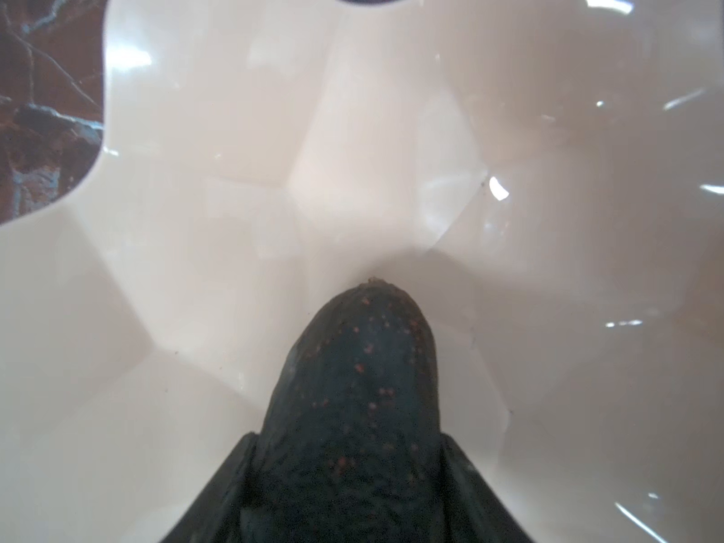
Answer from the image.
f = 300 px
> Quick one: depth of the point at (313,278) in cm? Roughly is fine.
11
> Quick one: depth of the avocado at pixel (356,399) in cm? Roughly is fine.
7
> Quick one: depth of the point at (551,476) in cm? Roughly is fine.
11
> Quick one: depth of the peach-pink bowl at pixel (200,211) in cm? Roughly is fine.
9
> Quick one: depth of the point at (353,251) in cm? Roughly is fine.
10
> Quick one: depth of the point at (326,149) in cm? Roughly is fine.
9
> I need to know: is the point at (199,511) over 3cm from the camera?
Yes.
